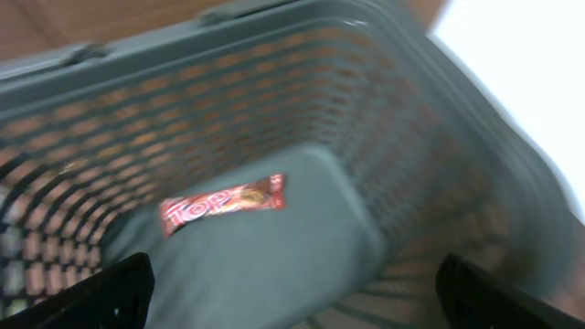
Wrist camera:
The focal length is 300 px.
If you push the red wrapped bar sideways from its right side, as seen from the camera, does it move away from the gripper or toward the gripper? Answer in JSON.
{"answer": "away from the gripper"}
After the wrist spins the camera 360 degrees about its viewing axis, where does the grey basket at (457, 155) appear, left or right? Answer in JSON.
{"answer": "right"}
